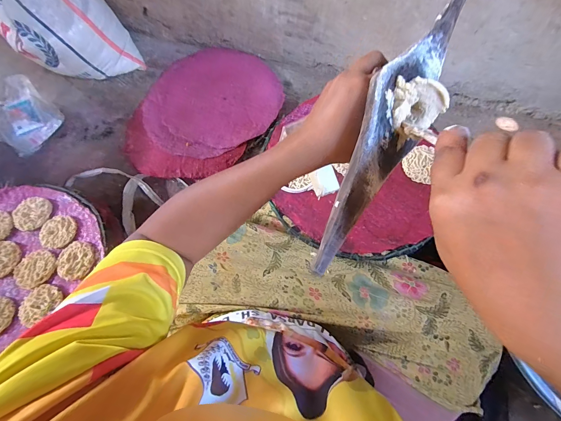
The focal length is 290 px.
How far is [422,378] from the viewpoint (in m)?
0.44

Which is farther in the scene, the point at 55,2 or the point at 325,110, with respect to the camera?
the point at 55,2

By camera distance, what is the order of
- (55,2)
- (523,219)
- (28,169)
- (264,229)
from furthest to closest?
(28,169)
(55,2)
(264,229)
(523,219)

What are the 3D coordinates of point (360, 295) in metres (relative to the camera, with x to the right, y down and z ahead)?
(0.135, 0.143, 0.490)

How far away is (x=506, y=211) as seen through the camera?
0.14 metres

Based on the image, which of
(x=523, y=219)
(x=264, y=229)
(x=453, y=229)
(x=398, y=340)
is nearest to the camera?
(x=523, y=219)

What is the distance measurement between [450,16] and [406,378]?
0.47 metres

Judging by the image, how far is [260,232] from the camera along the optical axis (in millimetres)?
565

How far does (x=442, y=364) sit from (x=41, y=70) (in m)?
1.35

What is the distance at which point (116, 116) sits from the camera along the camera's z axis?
88.3 centimetres

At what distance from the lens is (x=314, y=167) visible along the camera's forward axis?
0.890 feet

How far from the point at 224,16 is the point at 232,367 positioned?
0.91 m

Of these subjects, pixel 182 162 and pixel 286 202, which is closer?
pixel 286 202

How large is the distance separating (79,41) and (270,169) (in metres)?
0.89

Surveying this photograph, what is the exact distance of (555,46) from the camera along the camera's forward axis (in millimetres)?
638

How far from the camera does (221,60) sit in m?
0.90

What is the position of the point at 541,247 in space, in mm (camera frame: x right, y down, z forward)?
(118, 17, 132)

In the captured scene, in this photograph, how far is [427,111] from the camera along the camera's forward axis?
0.812 ft

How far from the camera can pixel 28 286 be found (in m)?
0.56

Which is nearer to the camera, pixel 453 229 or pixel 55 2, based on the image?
pixel 453 229

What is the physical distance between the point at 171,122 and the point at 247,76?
0.868 ft

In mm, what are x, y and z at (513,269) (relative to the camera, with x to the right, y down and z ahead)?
(112, 28, 139)

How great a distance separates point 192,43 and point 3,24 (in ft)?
1.57
